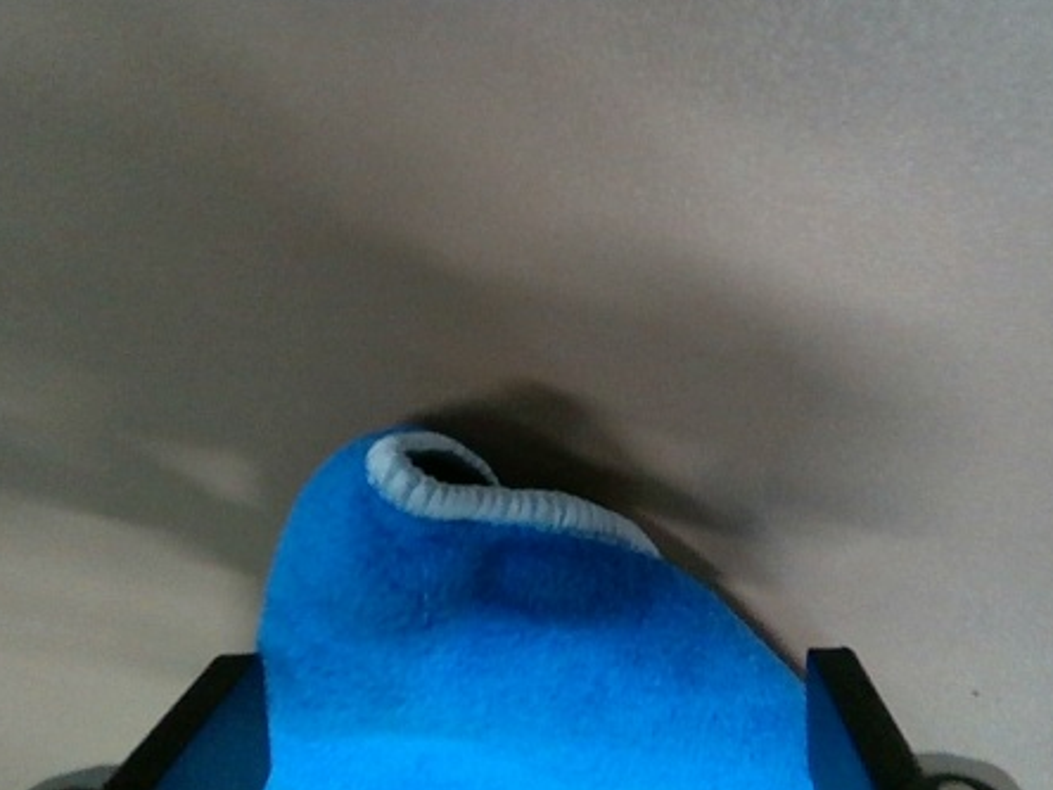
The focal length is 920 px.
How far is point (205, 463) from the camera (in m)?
0.154
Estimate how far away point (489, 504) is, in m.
0.127
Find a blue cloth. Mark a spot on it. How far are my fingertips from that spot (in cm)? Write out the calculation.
Where the fingertips would meet: at (540, 663), depth ≈ 16.4 cm
Blue cloth: at (513, 705), depth ≈ 14.2 cm
Ahead = object depth - fingertip depth = 14.2 - 16.4 = -2.2 cm
Right of the fingertips ≈ -0.3 cm
Down from the fingertips ≈ -0.1 cm
Distance = √(ahead² + right² + down²) = √((-2.2)² + (-0.3)² + (-0.1)²) = 2.2 cm
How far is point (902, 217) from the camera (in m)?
0.120
